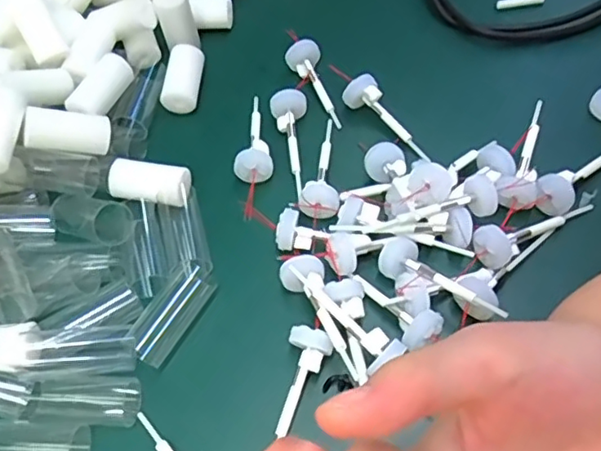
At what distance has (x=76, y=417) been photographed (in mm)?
258

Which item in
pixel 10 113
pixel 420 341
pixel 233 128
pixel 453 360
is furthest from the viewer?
pixel 233 128

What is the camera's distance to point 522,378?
16.4 cm

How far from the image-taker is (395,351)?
0.852 ft

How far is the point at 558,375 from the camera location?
0.557ft

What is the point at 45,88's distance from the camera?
1.070 ft

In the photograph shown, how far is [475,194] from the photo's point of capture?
289mm

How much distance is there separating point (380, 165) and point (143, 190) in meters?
0.127

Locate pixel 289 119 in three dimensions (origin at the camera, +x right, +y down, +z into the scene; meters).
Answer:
(-0.006, -0.060, 0.337)

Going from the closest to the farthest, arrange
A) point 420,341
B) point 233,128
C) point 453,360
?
1. point 453,360
2. point 420,341
3. point 233,128

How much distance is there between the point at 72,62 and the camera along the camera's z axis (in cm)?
33.5

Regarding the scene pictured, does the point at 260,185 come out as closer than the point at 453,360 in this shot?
No

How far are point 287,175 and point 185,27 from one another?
12.2 centimetres

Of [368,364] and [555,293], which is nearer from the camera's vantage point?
[368,364]

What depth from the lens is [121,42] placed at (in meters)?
0.373

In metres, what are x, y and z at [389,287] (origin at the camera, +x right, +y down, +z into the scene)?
(0.043, 0.030, 0.284)

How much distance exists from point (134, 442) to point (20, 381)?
0.191 ft

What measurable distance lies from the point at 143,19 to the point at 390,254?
0.680ft

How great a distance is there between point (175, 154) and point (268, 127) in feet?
0.184

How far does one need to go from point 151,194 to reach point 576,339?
0.711ft

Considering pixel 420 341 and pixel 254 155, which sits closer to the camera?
pixel 420 341

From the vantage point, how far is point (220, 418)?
264 mm

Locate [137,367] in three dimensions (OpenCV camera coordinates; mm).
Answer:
(-74, 65, 270)
